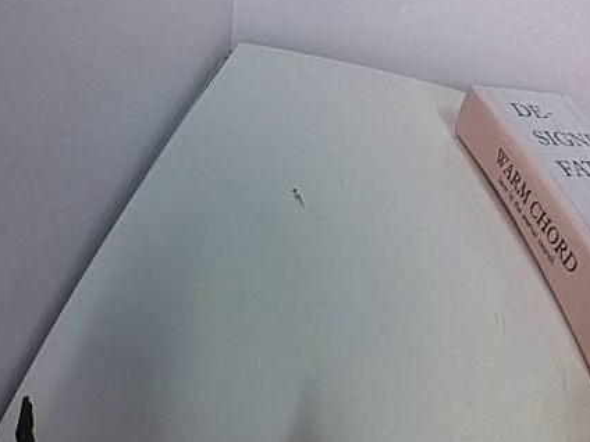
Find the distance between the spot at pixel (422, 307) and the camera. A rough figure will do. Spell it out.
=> twenty-three centimetres
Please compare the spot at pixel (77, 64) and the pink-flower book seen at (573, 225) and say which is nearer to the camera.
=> the spot at pixel (77, 64)
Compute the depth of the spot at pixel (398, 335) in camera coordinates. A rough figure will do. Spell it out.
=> twenty-two centimetres
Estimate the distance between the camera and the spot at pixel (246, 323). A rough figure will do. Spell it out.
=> twenty-one centimetres
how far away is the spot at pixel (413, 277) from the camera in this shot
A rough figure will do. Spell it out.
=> twenty-four centimetres
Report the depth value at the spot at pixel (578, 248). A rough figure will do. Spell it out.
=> twenty-four centimetres
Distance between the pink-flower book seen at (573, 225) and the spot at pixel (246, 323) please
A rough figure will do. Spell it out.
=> nineteen centimetres
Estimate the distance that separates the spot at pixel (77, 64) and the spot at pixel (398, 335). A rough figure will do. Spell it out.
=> nineteen centimetres
